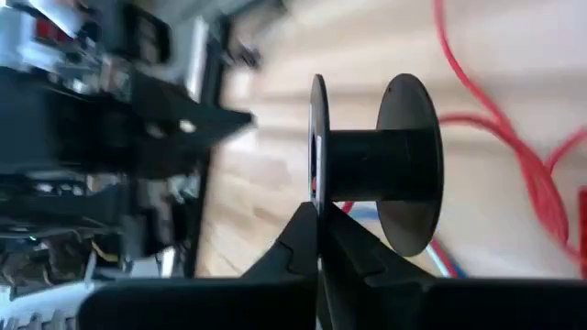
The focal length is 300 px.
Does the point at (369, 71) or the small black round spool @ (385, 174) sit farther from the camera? That's the point at (369, 71).
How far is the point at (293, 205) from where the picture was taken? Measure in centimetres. 36.4 centimetres.
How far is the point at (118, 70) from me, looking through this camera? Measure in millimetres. Its depth is about 203 millimetres.
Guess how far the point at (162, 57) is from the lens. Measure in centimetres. Depth: 23.5 centimetres.
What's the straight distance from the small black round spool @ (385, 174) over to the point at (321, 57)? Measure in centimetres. Straight line: 27.1 centimetres.
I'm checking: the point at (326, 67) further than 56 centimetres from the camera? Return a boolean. False
